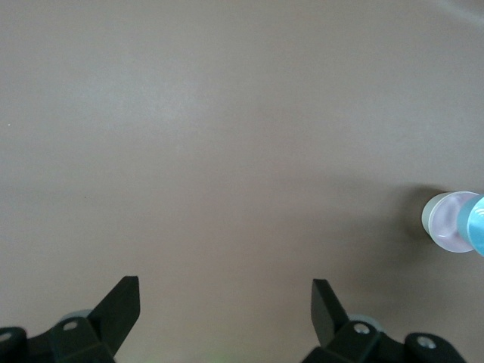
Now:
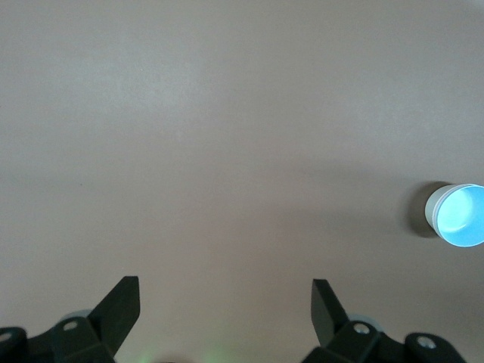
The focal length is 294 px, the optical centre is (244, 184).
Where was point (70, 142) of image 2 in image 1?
[75, 157]
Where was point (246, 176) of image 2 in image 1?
[243, 187]
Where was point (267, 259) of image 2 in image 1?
[266, 268]
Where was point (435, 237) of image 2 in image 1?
[432, 243]
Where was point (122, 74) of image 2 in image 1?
[124, 92]
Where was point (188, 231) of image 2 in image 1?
[189, 241]
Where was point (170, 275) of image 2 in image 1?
[172, 285]
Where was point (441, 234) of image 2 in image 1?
[436, 240]
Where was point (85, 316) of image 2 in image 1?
on the gripper
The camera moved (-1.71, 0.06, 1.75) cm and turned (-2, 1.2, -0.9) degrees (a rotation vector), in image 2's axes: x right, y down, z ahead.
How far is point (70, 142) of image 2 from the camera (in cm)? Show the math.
In image 1: (75, 157)
Lens distortion: small
With the camera's turn undone = (75, 157) rotated by (2, -1.2, 0.9) degrees = (67, 143)
Shift in x = 67 - 70 = -3 px, too small to triangulate
Depth ~ 57.3 cm
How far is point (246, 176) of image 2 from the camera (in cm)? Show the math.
In image 1: (243, 187)
Lens distortion: small
With the camera's turn undone = (243, 187) rotated by (2, -1.2, 0.9) degrees = (237, 177)
Shift in x = 237 - 246 = -9 px, too small to triangulate
Depth ~ 58.3 cm
